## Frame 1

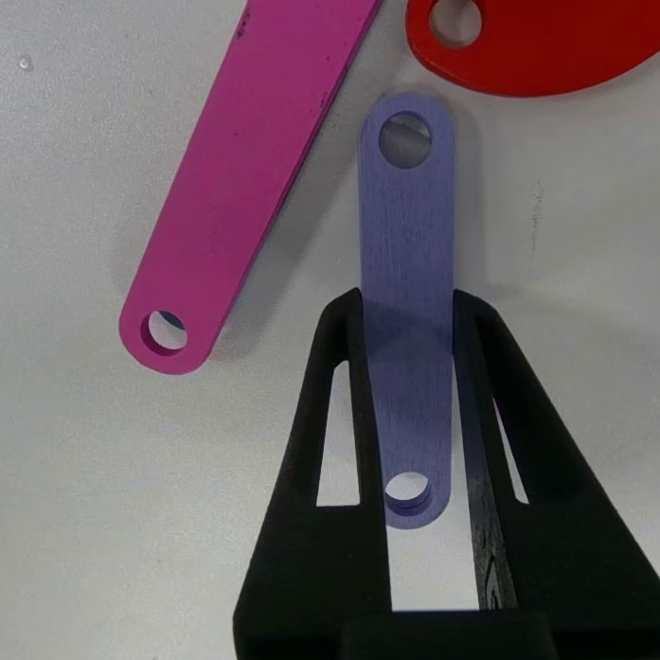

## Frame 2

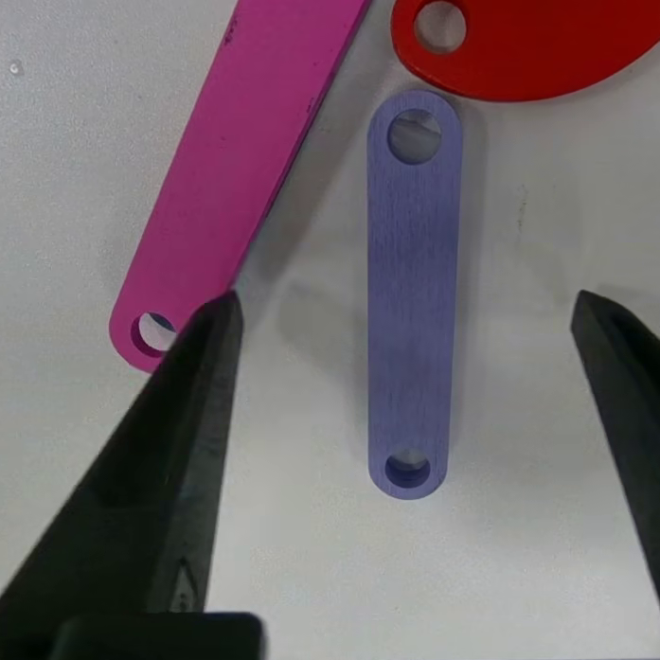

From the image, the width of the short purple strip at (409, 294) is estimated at 1.8 cm.
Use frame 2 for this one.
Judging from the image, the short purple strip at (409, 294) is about 8.9 cm long.
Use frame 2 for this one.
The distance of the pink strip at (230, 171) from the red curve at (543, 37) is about 6.1 cm.
